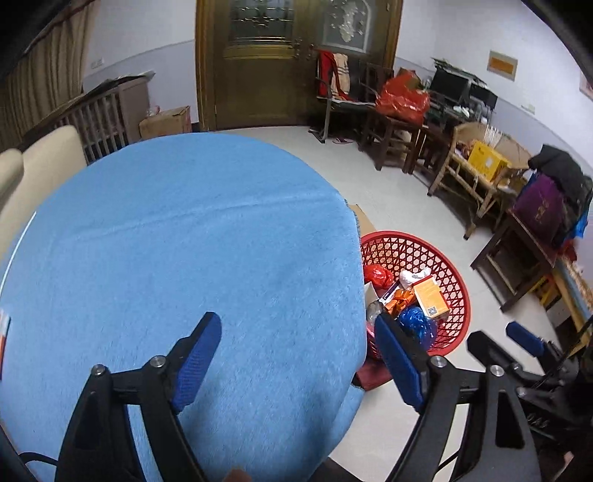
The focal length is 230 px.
Question: Which one is more distant from the lens: point <116, 201> or point <227, 153>?
Answer: Point <227, 153> is deeper.

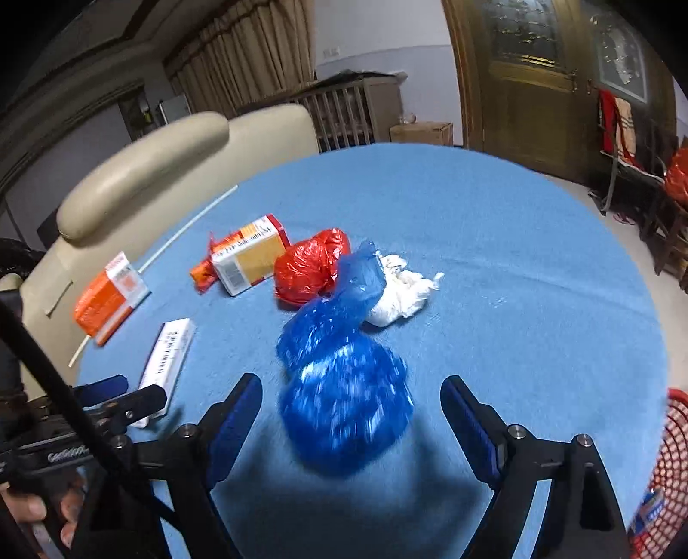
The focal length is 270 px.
Question: Which one is more distant from the lens: point <429, 105> or point <448, 320>?
Answer: Point <429, 105> is deeper.

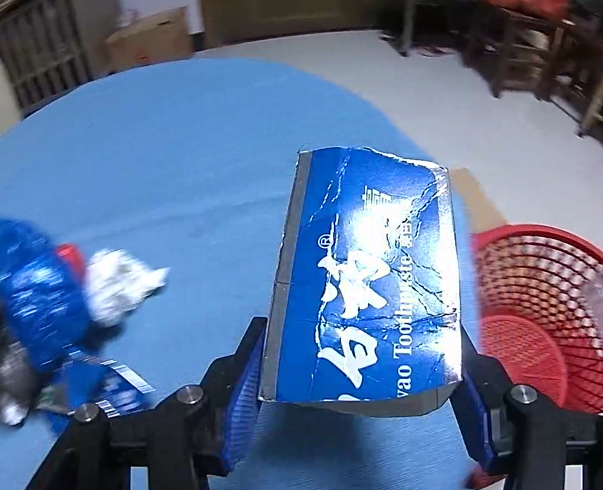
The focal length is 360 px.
Question: Which one is more distant from the lens: point <559, 122> or point <138, 146>?
Answer: Point <559, 122> is deeper.

